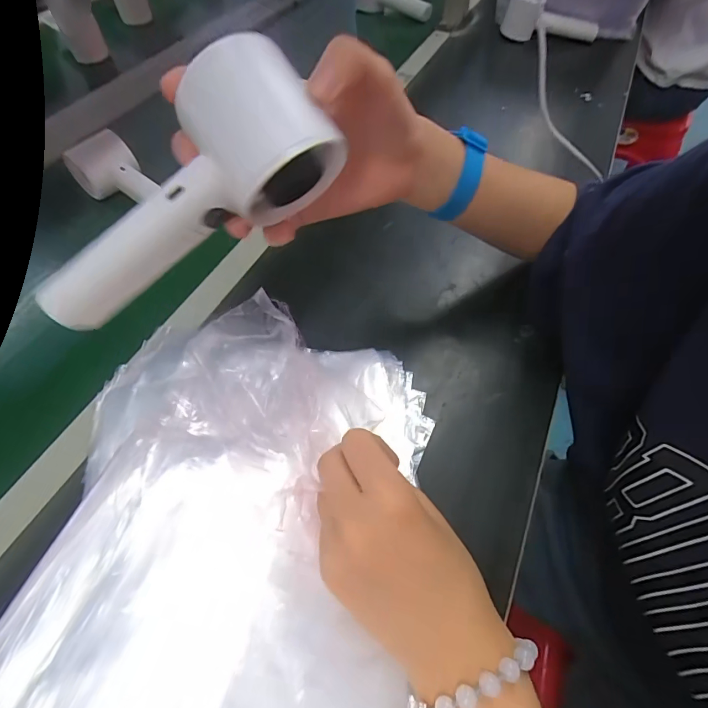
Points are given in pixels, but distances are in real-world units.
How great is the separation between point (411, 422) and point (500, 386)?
0.277ft

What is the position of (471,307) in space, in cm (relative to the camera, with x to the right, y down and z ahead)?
(11.7, -4.6, 40.3)

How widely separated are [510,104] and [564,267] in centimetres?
38.6

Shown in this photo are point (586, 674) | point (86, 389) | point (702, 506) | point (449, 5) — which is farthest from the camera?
point (449, 5)

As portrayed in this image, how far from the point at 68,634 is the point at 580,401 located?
402mm

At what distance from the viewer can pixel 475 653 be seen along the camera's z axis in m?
0.173

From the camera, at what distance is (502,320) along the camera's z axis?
1.280 ft

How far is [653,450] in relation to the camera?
0.257 m

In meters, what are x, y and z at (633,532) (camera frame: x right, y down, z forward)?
(0.193, 0.123, 0.280)

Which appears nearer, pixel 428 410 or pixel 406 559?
pixel 406 559

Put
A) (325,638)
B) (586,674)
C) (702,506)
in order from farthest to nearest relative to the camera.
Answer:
(586,674) → (702,506) → (325,638)

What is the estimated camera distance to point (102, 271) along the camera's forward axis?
0.196 metres

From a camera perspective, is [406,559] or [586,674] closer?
[406,559]

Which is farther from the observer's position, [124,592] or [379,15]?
[379,15]

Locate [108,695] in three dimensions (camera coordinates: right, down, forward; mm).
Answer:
(-124, 172, 205)

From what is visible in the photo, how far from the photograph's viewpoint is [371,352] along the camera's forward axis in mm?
354

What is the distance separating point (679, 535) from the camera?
25.4cm

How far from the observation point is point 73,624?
227 millimetres

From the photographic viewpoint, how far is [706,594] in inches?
9.39

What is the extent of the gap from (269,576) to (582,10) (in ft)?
2.964

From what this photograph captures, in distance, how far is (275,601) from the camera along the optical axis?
0.221 m

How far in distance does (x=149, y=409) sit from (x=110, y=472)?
0.053m

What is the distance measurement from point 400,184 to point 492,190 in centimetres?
10.1
